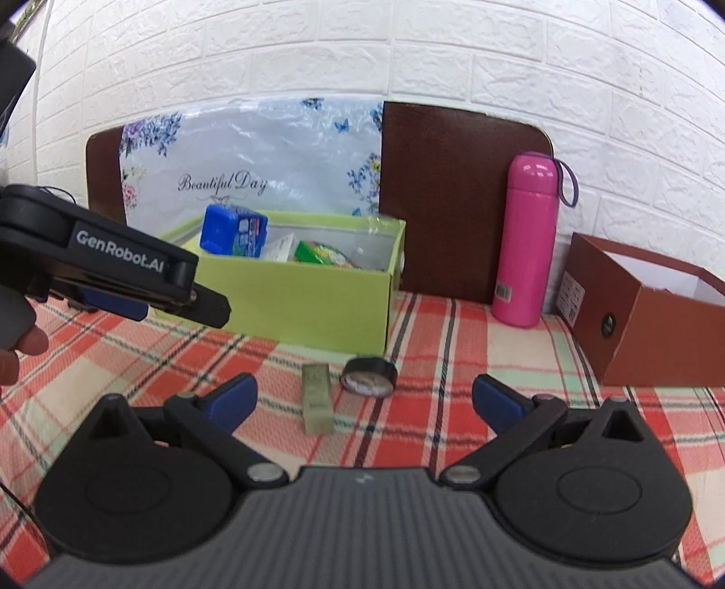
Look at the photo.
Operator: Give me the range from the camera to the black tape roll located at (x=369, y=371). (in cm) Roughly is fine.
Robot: ~26 centimetres
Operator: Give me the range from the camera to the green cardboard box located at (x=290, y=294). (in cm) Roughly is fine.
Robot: ~30 centimetres
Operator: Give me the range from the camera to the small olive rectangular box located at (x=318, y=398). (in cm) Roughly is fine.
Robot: ~24 centimetres
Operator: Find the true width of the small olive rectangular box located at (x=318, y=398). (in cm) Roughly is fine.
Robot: ~2 centimetres
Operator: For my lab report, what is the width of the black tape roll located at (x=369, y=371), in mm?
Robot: ~45 millimetres
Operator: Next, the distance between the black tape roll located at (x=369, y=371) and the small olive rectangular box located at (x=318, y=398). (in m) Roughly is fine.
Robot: ~0.05 metres
